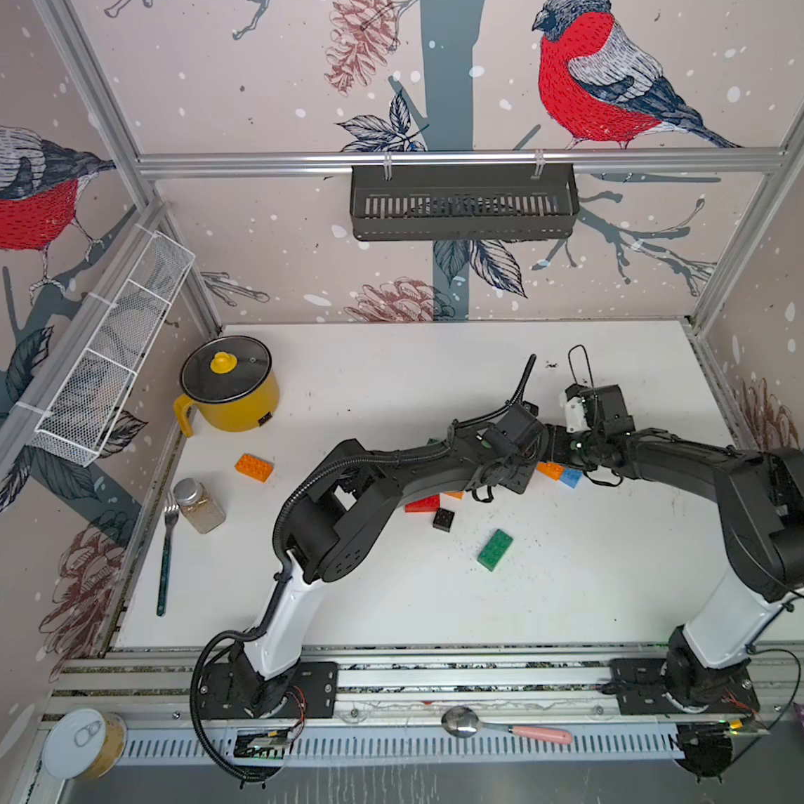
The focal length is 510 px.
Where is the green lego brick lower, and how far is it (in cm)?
(491, 552), 86.7 cm
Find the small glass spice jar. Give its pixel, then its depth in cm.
(194, 499), 83.5 cm
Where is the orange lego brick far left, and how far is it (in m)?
(253, 467), 0.972 m
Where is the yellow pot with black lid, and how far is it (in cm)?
(231, 383), 98.1 cm
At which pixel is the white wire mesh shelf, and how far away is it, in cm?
(119, 333), 90.2 cm
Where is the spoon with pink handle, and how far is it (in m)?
(460, 722), 0.734 m
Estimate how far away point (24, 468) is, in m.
0.718
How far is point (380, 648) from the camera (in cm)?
81.3
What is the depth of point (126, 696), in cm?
76.0
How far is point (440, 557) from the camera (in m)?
0.880
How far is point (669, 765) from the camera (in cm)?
69.5
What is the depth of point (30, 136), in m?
0.729
